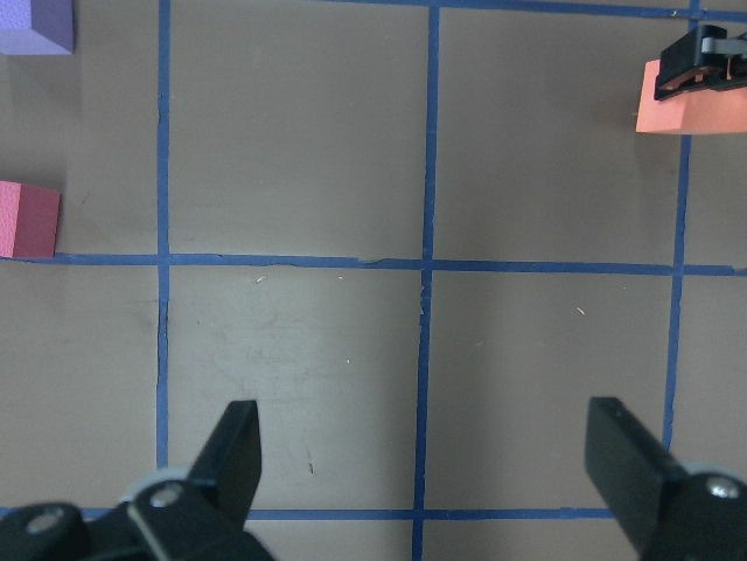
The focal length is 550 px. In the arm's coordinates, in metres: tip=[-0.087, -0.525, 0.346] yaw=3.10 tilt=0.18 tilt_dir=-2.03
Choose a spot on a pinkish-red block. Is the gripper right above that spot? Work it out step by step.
Pinkish-red block: pixel (29, 209)
Going straight down, the gripper lands at: (376, 305)
Offset right in the image ≈ -0.285 m
Offset up in the image ≈ 0.087 m
Image right, in the arm's axes = (cos(yaw), sin(yaw)) = (cos(3.10), sin(3.10)) = (-0.999, 0.042)
Image up, in the arm's axes = (-sin(yaw), cos(yaw)) = (-0.042, -0.999)
Move = offset right · image right + offset up · image up = -0.285 · (-0.999, 0.042) + 0.087 · (-0.042, -0.999) = (0.281, -0.099) m
Goal = tip + move = (-0.087, -0.525) + (0.281, -0.099) = (0.194, -0.624) m
Length of the move = √(0.281² + (-0.099)²) = 0.298 m
Lined up (within 0.02 m)? 0.298 ≥ 0.02, so no
